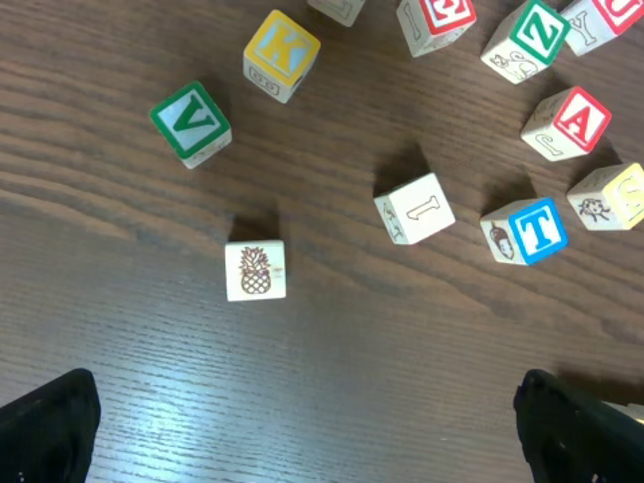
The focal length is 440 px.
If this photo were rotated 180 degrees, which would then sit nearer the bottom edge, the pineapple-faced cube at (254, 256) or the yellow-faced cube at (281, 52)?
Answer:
the yellow-faced cube
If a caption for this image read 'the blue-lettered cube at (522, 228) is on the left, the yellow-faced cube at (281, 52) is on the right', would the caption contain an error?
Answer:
yes
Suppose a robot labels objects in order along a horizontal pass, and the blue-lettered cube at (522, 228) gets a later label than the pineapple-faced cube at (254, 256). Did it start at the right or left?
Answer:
left
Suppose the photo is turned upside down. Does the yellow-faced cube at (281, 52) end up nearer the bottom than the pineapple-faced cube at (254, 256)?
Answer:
yes
